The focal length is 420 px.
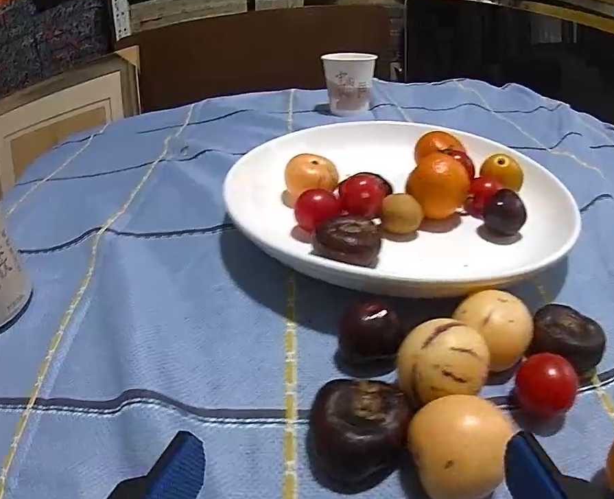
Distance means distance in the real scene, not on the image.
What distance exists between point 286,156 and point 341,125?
71mm

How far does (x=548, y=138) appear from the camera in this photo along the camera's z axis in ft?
1.607

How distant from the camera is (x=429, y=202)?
0.898 ft

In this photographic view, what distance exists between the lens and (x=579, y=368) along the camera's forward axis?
0.169 metres

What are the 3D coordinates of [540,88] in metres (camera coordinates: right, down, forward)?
(0.814, -0.628, 1.295)

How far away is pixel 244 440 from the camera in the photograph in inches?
6.58

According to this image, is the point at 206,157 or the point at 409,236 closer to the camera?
the point at 409,236

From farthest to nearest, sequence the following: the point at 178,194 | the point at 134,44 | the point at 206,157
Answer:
the point at 134,44 → the point at 206,157 → the point at 178,194

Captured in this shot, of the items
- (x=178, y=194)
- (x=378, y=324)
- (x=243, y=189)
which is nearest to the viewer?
(x=378, y=324)

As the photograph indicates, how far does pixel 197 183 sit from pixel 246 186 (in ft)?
0.340

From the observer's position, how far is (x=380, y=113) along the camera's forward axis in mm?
559

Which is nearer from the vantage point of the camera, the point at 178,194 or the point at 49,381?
the point at 49,381

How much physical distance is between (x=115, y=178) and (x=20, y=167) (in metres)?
1.132

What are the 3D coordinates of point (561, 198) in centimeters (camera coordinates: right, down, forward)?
(18.9, -4.6, 27.7)

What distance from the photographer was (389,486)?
0.470 feet

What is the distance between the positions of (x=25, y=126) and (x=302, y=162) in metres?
1.356

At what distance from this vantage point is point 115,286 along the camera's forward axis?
0.852 ft

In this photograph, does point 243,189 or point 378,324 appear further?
point 243,189

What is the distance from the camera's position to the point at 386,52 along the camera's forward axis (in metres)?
1.300

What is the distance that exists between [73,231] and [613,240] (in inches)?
17.91

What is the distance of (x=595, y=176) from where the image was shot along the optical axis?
35.1 centimetres

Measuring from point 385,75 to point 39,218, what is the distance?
1232mm

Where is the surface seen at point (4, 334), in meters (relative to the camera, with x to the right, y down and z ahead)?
(-0.216, 0.047, 0.239)
